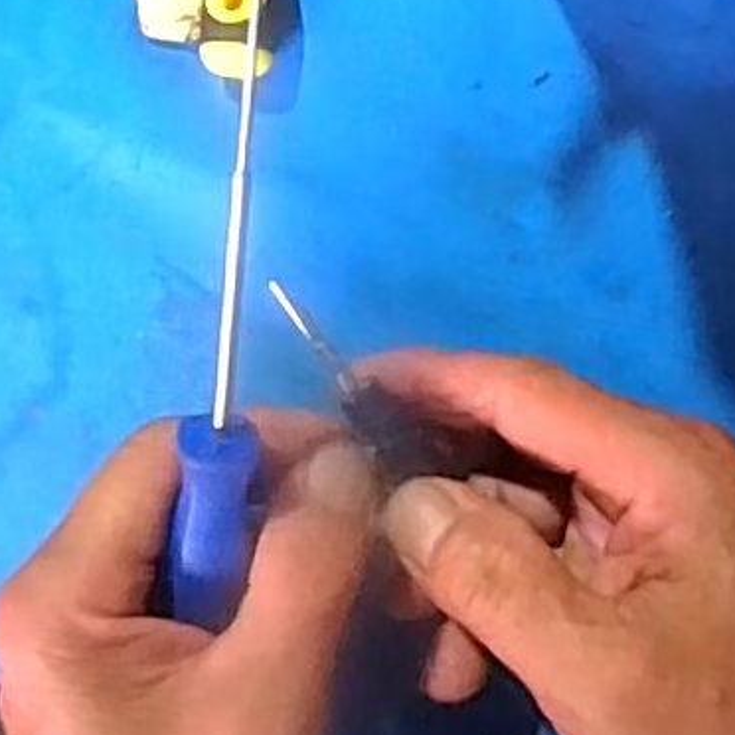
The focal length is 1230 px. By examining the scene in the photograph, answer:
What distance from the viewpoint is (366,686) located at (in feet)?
1.119

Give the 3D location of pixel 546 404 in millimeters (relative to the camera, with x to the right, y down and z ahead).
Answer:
(40, 8, 277)

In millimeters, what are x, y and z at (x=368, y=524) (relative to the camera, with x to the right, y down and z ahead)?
(0, 35, 281)

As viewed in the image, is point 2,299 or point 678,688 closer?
point 678,688

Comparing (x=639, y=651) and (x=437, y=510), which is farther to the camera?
(x=437, y=510)

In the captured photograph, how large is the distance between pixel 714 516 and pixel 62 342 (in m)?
0.195

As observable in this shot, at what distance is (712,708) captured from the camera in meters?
0.246

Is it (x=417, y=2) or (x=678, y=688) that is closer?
(x=678, y=688)

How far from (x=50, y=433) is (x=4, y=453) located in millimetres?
15

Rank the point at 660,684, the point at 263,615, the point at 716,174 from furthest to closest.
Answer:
1. the point at 716,174
2. the point at 263,615
3. the point at 660,684

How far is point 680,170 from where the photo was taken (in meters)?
0.333

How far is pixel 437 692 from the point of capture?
1.001ft

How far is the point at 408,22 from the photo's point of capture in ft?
1.138

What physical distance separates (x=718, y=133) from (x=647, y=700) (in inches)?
6.30

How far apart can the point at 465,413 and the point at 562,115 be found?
10.0 centimetres

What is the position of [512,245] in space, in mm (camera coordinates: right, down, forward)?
(40, -34, 339)

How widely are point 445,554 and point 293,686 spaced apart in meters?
0.043

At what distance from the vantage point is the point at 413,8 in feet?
1.138

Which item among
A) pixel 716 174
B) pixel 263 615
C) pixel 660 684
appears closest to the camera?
pixel 660 684

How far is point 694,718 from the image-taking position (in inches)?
9.67

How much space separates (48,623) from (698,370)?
0.177 meters

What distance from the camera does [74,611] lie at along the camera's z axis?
0.263m

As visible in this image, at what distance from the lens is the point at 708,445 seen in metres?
0.266
